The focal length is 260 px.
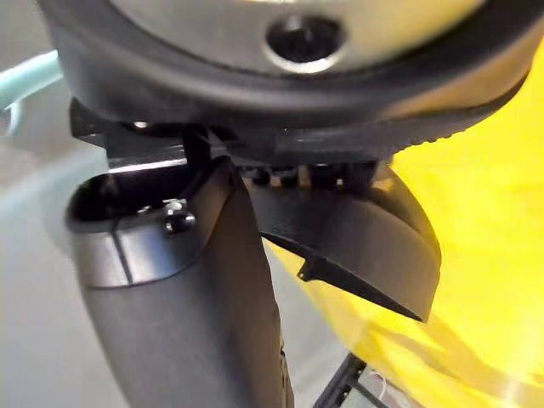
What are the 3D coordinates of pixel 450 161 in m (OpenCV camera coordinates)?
(0.082, -0.023, 0.121)

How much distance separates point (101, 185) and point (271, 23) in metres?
0.049

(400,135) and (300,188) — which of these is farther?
(300,188)

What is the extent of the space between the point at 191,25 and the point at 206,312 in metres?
0.054

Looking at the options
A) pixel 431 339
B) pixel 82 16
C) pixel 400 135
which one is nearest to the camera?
pixel 82 16

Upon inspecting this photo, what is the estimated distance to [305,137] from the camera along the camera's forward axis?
0.060 metres

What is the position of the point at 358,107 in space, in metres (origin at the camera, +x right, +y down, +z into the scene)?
(0.015, -0.019, 0.048)

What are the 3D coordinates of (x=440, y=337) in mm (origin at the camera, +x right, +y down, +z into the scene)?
(170, 132, 266)

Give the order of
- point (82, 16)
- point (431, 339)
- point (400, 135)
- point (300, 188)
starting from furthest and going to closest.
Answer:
point (431, 339), point (300, 188), point (400, 135), point (82, 16)

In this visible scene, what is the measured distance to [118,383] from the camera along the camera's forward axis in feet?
0.200

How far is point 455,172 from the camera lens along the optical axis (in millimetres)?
124

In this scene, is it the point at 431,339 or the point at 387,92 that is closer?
the point at 387,92

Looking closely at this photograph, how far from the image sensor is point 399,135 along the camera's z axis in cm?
5.9

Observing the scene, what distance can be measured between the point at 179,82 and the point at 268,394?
88 millimetres

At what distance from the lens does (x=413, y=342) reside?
0.333 meters

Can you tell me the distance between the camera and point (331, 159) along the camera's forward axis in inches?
2.92

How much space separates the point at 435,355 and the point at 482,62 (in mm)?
369

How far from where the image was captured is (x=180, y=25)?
0.040 m

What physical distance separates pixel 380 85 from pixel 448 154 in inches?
3.74

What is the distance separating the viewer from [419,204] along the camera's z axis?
15.8 cm

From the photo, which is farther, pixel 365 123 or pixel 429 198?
pixel 429 198

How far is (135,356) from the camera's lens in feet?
0.180

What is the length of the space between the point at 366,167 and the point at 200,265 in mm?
91
